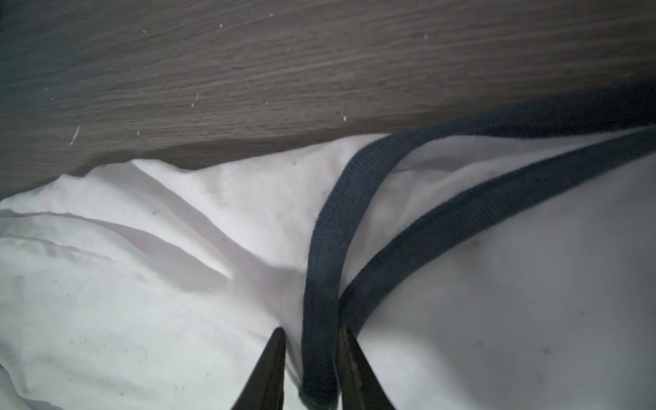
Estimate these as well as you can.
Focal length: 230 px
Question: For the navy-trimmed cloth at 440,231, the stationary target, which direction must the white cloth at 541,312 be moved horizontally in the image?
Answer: Left

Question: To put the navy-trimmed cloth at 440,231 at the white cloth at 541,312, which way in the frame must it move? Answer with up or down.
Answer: Down

